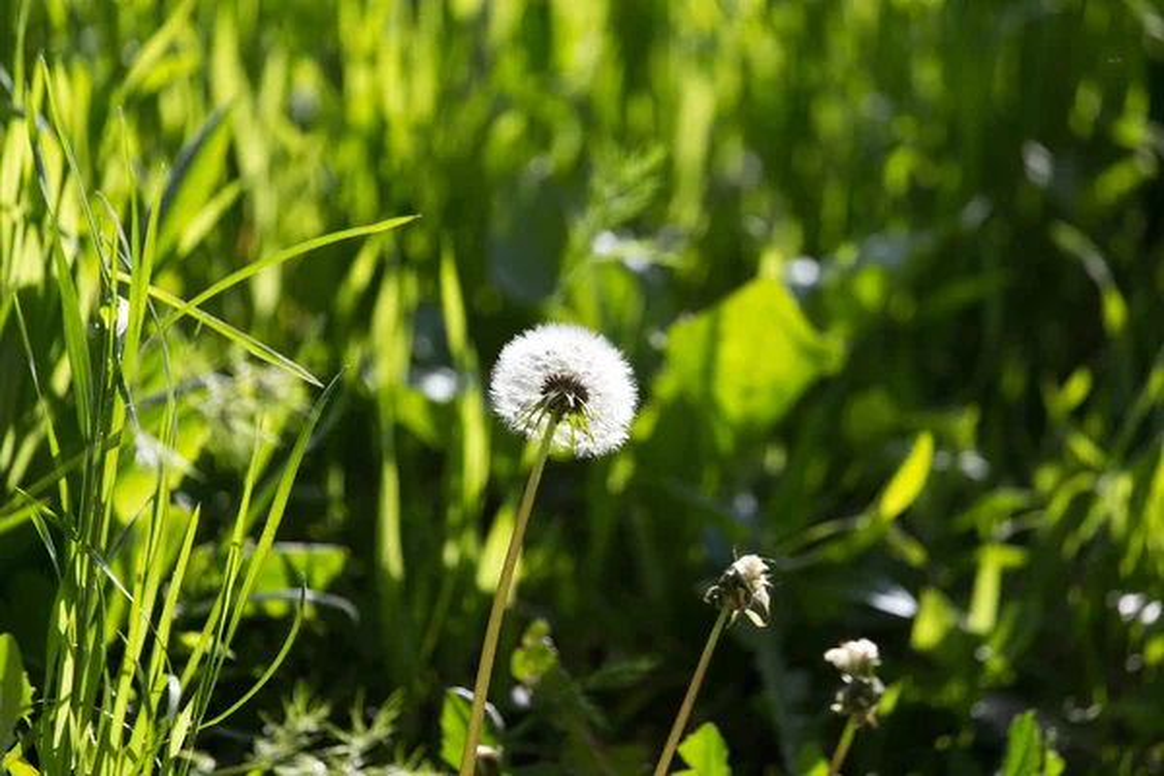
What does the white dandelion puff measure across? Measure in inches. Roughly 1.6 inches.
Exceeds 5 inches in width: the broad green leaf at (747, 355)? No.
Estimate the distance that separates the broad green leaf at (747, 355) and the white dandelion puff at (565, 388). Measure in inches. That's roughly 12.4 inches.
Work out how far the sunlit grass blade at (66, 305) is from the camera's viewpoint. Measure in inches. It's roughly 23.0 inches from the lens.
